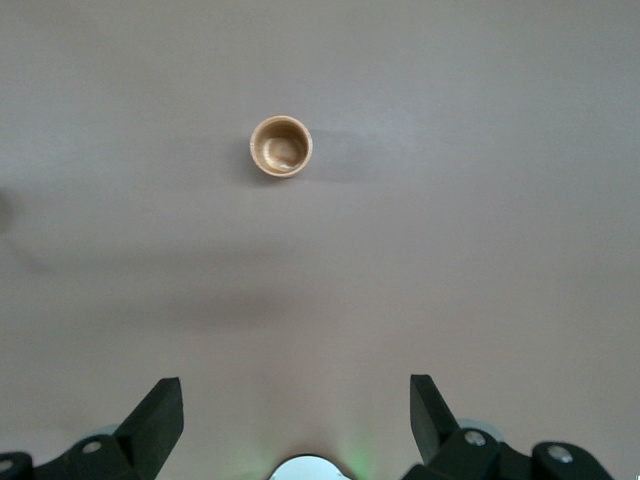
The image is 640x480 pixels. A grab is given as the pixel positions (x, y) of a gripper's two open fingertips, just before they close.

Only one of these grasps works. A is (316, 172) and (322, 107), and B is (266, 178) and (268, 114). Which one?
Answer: B

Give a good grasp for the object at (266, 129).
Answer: [[287, 181], [299, 118]]

